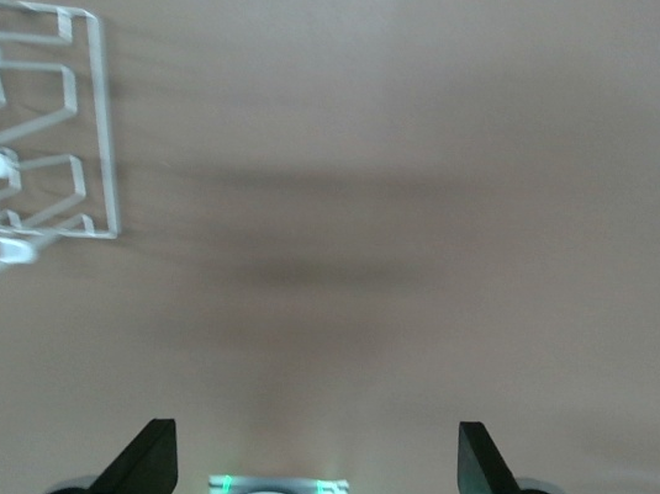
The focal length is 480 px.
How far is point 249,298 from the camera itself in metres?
0.577

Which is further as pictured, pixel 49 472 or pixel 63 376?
pixel 49 472

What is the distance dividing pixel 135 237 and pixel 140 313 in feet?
0.321

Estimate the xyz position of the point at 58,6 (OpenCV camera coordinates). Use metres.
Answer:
(-0.260, -0.231, 0.467)

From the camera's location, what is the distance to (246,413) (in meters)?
0.635

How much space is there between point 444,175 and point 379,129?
0.089m

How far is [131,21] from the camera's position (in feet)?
1.549

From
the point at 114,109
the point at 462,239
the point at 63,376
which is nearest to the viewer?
the point at 114,109

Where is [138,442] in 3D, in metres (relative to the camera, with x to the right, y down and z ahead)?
(-0.054, 0.056, 0.137)

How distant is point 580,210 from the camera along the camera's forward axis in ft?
1.775

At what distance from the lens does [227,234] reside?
54.9 cm

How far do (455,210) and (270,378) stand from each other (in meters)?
0.314

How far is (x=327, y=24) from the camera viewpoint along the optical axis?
1.553 ft

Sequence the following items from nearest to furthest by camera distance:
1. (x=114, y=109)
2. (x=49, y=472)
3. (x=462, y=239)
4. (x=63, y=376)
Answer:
(x=114, y=109) → (x=462, y=239) → (x=63, y=376) → (x=49, y=472)

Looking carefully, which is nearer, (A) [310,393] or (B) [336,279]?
(B) [336,279]

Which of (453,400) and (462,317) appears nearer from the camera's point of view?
(462,317)

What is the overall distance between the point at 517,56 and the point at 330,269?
1.005 feet

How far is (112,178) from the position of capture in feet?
1.721

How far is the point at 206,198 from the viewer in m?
0.534

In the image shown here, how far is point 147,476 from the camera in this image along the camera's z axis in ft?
0.429

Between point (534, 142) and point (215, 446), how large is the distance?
22.09 inches

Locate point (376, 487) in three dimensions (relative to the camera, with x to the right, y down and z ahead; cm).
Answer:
(6.8, 34.8, 68.4)

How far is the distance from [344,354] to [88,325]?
315 millimetres
